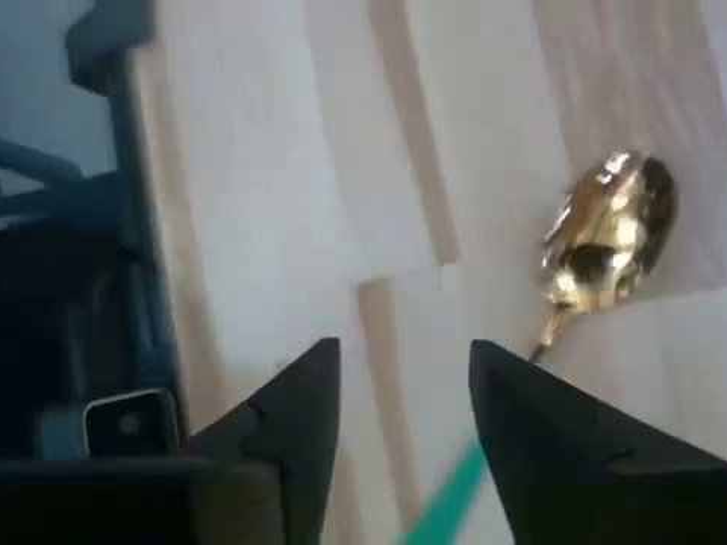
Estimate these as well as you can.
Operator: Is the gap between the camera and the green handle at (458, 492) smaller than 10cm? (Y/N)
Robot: N.
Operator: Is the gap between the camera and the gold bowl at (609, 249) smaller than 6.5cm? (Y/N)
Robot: N.
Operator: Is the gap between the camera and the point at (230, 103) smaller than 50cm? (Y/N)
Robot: Y.
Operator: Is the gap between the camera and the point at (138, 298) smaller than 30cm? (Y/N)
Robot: Y.
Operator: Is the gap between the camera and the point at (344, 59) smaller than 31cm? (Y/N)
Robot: Y.
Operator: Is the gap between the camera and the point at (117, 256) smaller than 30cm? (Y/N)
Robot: Y.
